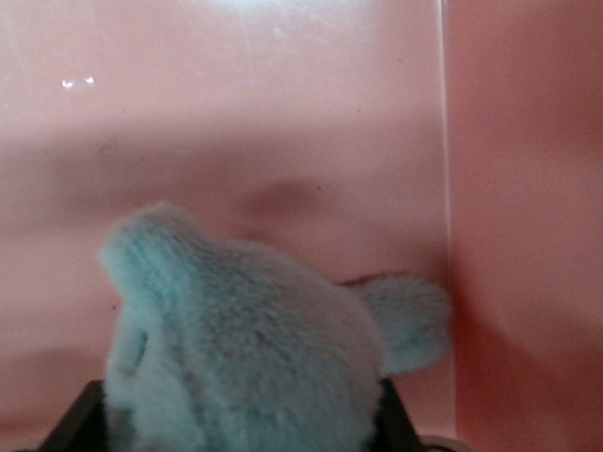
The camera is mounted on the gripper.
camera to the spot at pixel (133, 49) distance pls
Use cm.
15.3
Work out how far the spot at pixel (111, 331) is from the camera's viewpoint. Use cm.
18.0
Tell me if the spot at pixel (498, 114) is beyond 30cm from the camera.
no
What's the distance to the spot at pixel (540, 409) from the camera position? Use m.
0.130
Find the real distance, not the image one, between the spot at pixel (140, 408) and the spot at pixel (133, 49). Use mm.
100
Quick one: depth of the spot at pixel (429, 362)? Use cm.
17.8
